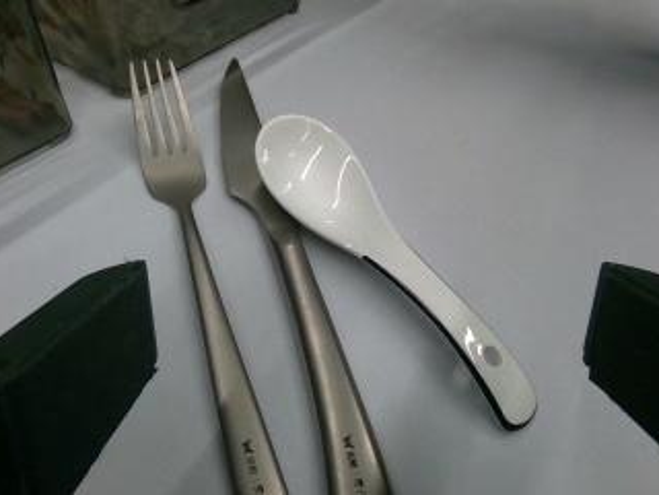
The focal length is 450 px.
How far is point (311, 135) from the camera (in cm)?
17.8
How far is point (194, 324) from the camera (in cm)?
14.1
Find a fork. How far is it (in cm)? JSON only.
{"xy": [174, 170], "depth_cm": 17.9}
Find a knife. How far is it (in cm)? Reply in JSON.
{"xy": [353, 452], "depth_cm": 11.7}
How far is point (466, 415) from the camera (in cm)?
13.3
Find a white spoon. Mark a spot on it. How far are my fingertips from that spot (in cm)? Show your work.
Where the fingertips would meet: at (367, 277), depth ≈ 11.4 cm
White spoon: at (316, 180), depth ≈ 16.8 cm
Forward = object depth − fingertip depth = 16.8 − 11.4 = 5.4 cm
Right of the fingertips ≈ -1.5 cm
Down from the fingertips ≈ -3.3 cm
Straight-line distance = √(forward² + right² + down²) = √(5.4² + (-1.5)² + (-3.3)²) = 6.5 cm
